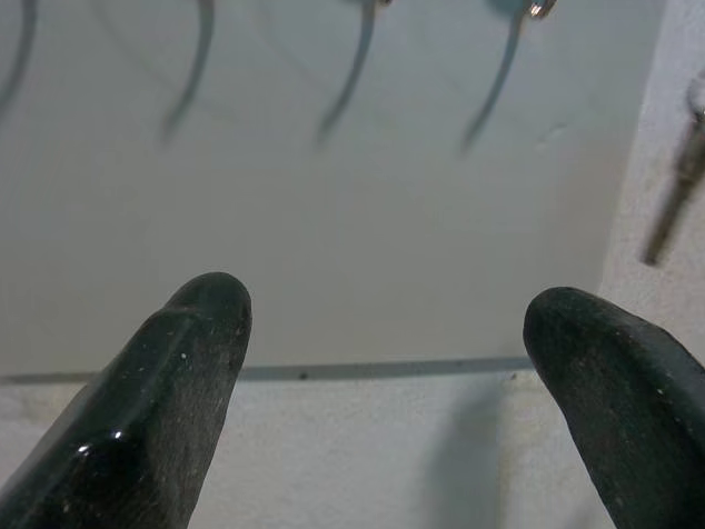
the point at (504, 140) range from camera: 20.5 centimeters
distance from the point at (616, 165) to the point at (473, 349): 11.8 centimeters
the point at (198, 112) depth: 19.0 centimeters
